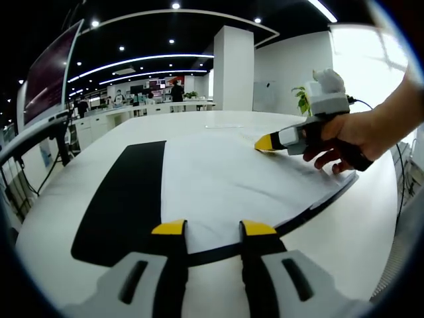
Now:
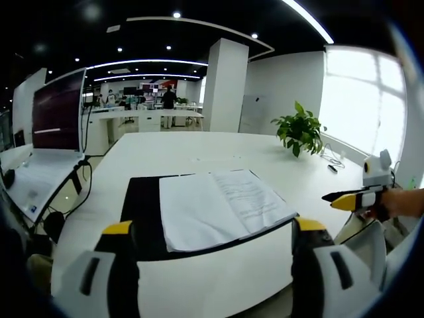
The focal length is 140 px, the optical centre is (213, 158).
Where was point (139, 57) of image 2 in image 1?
[142, 55]
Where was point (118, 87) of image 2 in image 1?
[124, 88]
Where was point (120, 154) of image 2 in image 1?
[121, 131]
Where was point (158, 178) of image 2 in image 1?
[163, 142]
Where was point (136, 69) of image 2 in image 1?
[141, 68]
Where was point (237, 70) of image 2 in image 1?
[244, 56]
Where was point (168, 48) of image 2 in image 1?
[171, 41]
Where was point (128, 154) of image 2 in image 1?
[130, 129]
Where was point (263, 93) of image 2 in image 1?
[273, 78]
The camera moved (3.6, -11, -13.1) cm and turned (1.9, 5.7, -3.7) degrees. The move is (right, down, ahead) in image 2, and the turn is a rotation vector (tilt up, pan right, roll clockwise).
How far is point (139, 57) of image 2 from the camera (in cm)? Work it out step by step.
In image 1: (142, 55)
Lens distortion: too large to triangulate
Depth by eye: about 347.9 cm
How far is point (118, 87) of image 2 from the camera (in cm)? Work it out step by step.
In image 1: (124, 88)
Lens distortion: too large to triangulate
Depth by eye: about 502.9 cm
